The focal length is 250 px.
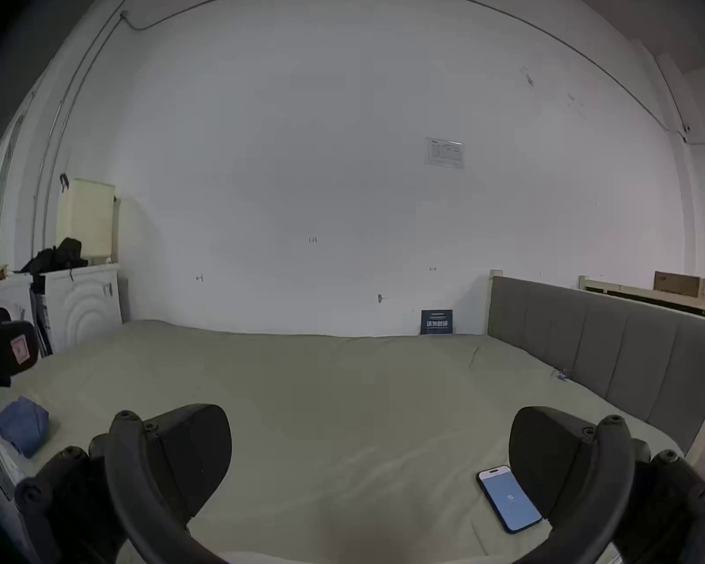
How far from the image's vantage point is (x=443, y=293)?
1248 millimetres

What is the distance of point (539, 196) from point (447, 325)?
100.7 centimetres

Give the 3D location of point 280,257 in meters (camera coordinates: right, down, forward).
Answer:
(-0.359, -0.118, 1.207)

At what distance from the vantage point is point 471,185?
1197mm

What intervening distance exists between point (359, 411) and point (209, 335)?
2.830 feet

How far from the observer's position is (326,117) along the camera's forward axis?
1.14 metres

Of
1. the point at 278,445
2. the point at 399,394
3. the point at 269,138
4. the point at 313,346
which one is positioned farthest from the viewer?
the point at 269,138

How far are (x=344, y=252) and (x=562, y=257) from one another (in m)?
1.39

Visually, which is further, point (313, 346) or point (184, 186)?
point (184, 186)

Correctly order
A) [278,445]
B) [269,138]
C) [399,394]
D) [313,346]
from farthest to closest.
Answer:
[269,138] > [313,346] > [399,394] > [278,445]

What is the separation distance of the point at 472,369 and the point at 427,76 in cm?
158.4

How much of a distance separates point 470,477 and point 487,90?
189.4 centimetres

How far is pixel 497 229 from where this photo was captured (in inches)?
48.05

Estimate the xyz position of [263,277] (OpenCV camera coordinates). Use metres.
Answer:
(-0.447, -0.022, 1.214)

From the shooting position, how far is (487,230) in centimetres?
122.0

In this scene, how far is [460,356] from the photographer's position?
88.5 centimetres

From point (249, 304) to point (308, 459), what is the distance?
37.92 inches

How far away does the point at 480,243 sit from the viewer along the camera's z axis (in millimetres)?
1227

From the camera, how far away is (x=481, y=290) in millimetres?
1249

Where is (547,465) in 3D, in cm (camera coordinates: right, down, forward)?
(5.9, 5.8, 4.7)

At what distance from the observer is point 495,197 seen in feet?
3.95

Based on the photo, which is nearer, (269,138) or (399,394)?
(399,394)
